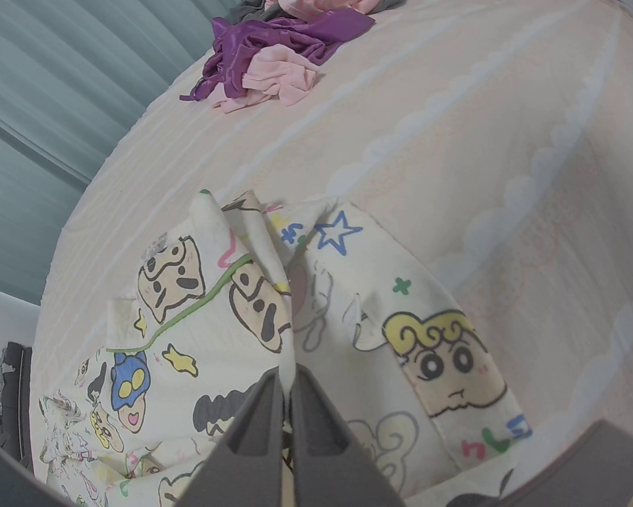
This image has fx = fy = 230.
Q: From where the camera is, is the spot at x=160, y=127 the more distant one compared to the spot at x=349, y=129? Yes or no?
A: Yes
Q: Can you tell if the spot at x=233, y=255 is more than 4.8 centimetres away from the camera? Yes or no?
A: Yes
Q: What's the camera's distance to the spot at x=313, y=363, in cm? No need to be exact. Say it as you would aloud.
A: Ten centimetres
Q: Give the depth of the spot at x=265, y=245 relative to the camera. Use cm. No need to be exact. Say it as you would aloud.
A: Ten centimetres
